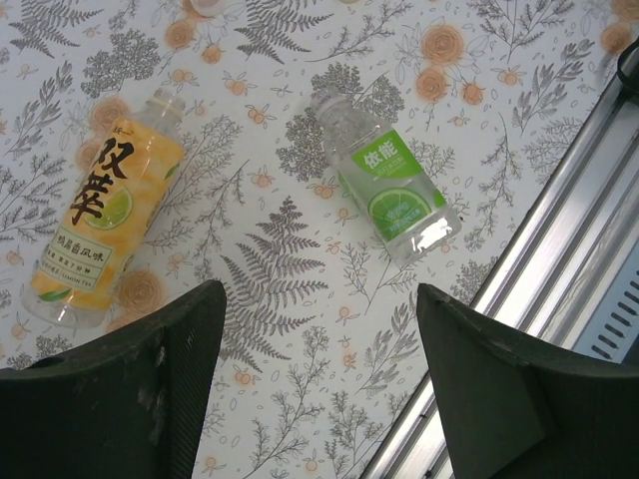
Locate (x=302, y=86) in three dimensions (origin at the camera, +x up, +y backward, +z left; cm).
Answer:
(14.7, -37.1, 1.3)

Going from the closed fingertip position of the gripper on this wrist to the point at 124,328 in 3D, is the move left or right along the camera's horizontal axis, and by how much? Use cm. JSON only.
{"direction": "left", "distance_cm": 5.0}

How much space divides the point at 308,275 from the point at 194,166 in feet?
0.490

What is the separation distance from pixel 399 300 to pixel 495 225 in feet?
0.362

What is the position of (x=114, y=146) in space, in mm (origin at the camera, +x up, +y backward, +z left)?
(75, -309, 161)

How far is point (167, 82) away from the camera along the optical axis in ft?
1.240

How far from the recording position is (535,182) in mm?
352

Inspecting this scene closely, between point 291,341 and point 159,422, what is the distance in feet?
0.863

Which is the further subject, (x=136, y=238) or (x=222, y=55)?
(x=222, y=55)

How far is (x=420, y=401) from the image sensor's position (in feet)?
1.117

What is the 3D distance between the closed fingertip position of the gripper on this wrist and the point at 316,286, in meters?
0.205

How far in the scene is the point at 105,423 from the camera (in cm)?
6.9

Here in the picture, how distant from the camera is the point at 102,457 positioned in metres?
0.071

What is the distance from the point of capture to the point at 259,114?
37.0 cm

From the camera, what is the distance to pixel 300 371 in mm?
347

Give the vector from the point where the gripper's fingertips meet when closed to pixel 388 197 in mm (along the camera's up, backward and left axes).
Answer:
(52, -150, -55)

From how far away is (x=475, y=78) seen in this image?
1.192ft

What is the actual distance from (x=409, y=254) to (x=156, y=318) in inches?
9.01

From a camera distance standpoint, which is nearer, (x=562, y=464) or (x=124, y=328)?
(x=562, y=464)

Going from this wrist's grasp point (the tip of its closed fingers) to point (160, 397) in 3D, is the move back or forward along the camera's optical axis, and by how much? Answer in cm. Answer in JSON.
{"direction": "back", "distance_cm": 5.7}

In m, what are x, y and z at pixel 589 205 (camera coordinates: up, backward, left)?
(0.032, -0.348, -0.246)

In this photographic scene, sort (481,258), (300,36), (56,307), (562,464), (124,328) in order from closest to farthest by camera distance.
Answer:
1. (562,464)
2. (124,328)
3. (56,307)
4. (481,258)
5. (300,36)

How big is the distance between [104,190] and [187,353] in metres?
0.247

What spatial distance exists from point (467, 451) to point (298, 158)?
303mm

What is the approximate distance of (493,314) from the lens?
0.344 m

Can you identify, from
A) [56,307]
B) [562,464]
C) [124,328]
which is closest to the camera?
[562,464]

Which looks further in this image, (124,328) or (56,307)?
(56,307)
